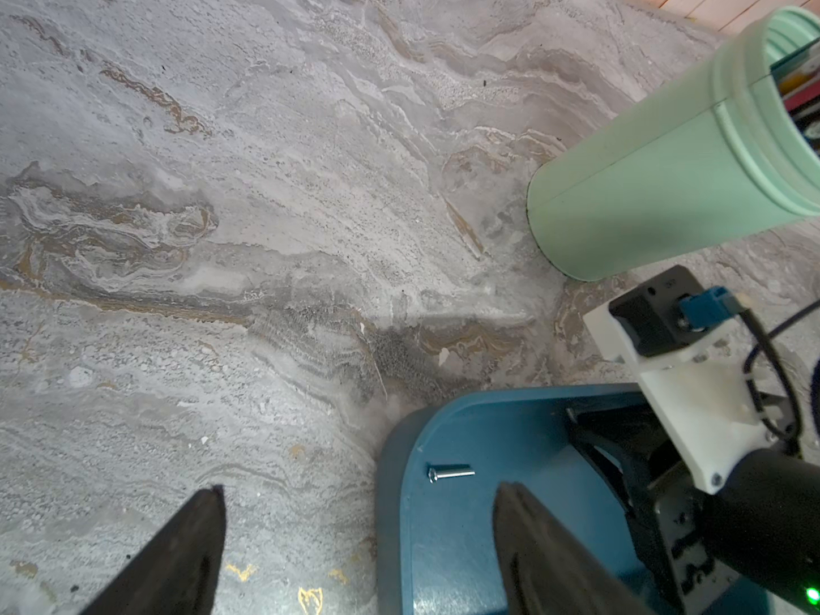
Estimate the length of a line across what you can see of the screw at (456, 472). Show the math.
Physical span ≈ 3.0 cm
Edges: (427, 474), (474, 471)
Apparent span = √((474 − 427)² + (474 − 471)²) = 47 px
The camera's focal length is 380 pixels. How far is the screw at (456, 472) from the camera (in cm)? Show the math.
Distance = focal length × physical span / apparent span = 380 × 3.0 / 47 = 24.3 cm
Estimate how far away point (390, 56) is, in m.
0.30
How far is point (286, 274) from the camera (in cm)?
24.0
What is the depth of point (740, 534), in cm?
16.4
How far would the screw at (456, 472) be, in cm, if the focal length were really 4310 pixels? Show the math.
Distance = focal length × physical span / apparent span = 4310 × 3.0 / 47 = 275.1 cm
